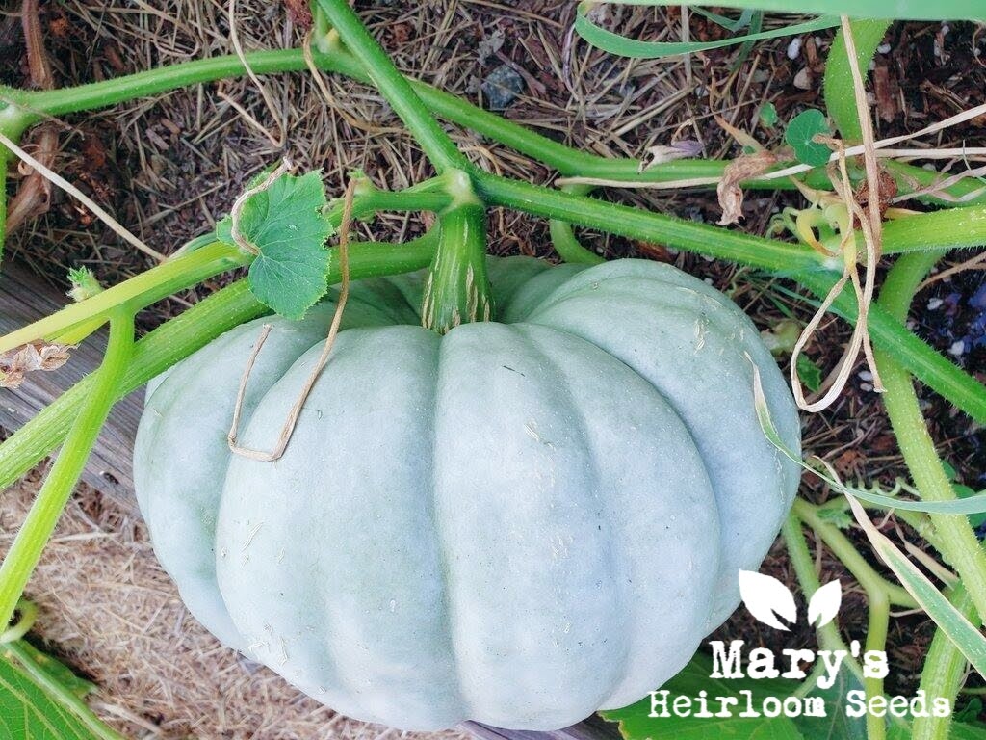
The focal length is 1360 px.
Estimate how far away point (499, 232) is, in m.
0.876
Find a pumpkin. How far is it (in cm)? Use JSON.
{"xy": [475, 494], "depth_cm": 59.5}
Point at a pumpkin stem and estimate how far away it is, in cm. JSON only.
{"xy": [458, 262], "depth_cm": 70.0}
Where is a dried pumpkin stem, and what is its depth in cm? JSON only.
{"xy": [320, 361], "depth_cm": 62.9}
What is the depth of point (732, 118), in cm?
84.0
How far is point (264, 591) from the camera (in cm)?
61.8
